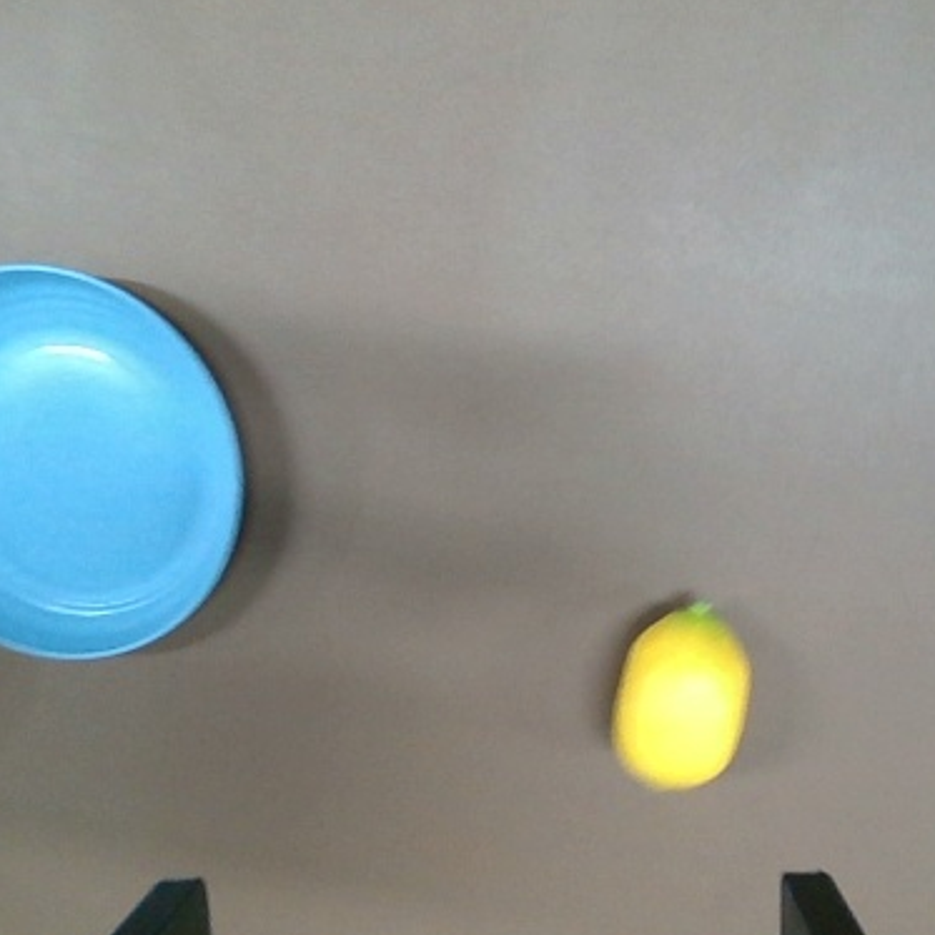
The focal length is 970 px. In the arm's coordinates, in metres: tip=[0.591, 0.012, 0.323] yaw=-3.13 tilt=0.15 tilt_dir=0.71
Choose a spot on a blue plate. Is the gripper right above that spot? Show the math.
Blue plate: at (48, 464)
Where the gripper would land: (611, 515)
Gap right in the image ≈ -0.291 m
Gap up in the image ≈ 0.025 m
Image right, in the arm's axes = (cos(yaw), sin(yaw)) = (cos(-3.13), sin(-3.13)) = (-1.000, -0.012)
Image up, in the arm's axes = (-sin(yaw), cos(yaw)) = (0.012, -1.000)
Move = gap right × image right + gap up × image up = -0.291 × (-1.000, -0.012) + 0.025 × (0.012, -1.000) = (0.291, -0.022) m
New position = tip + move = (0.591, 0.012) + (0.291, -0.022) = (0.882, -0.010) m
Distance to move = √(0.291² + (-0.022)²) = 0.292 m
Lined up (within 0.02 m)? 0.292 ≥ 0.02, so no
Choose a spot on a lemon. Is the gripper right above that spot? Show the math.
Lemon: at (683, 700)
Where the gripper would land: (611, 515)
Gap right in the image ≈ 0.036 m
Gap up in the image ≈ -0.070 m
Image right, in the arm's axes = (cos(yaw), sin(yaw)) = (cos(-3.13), sin(-3.13)) = (-1.000, -0.012)
Image up, in the arm's axes = (-sin(yaw), cos(yaw)) = (0.012, -1.000)
Move = gap right × image right + gap up × image up = 0.036 × (-1.000, -0.012) + (-0.070) × (0.012, -1.000) = (-0.037, 0.070) m
New position = tip + move = (0.591, 0.012) + (-0.037, 0.070) = (0.554, 0.082) m
Distance to move = √((-0.037)² + 0.070²) = 0.079 m
Lined up (within 0.02 m)? 0.079 ≥ 0.02, so no
